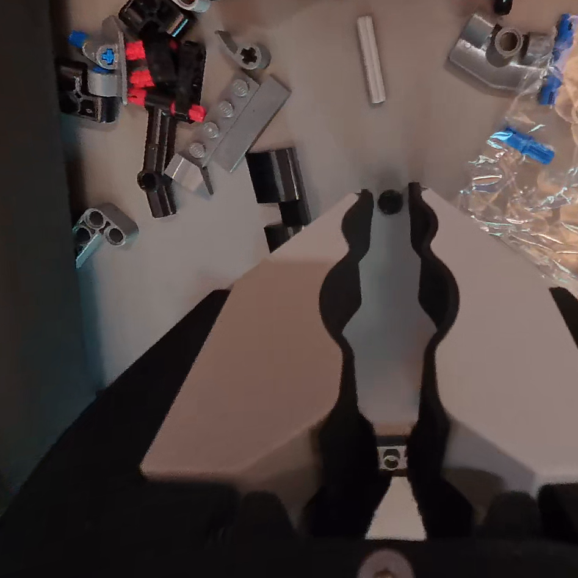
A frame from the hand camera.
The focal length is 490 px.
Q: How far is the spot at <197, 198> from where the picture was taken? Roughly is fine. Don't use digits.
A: One hundred seventy millimetres
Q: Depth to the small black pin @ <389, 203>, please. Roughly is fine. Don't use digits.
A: One hundred fifty millimetres
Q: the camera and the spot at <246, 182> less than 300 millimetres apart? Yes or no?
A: Yes
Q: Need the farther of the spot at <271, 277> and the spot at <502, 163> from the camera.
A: The spot at <502, 163>
